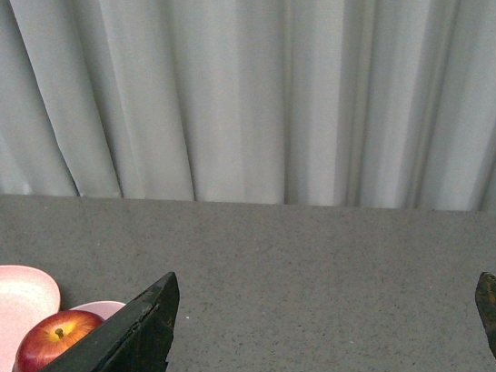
(1) If I want the jaws centered on the apple vertically in the wrist view, how far up or down do I go? Reply in plain English.
Solution: Approximately 0.192 m down.
(2) How far is the apple beyond where the jaws currently end, along the gripper axis? Reply in plain English.
Solution: The apple: 0.144 m.
(3) Where does the apple sit laterally compared with the fingertips? Reply in plain English.
Solution: About 0.215 m left.
